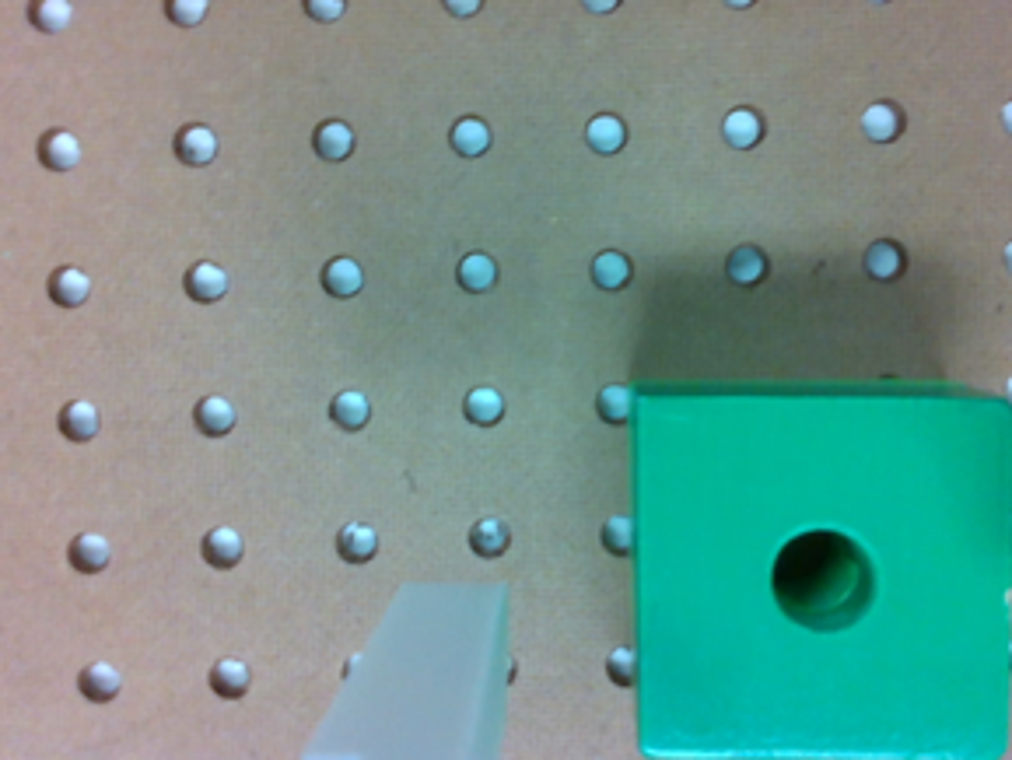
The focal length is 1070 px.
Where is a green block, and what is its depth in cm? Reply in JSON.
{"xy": [828, 544], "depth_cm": 19.1}
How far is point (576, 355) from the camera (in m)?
0.202
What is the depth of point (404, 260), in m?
0.201
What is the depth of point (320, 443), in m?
0.203
